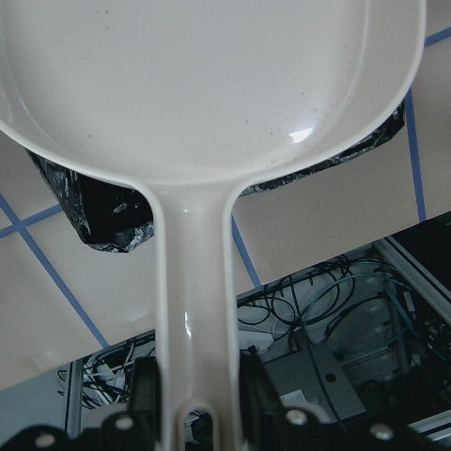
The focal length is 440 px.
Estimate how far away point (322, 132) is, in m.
0.227
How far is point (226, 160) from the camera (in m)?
0.229
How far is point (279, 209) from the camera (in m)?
0.559
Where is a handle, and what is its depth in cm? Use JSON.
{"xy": [196, 323], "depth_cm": 16.1}
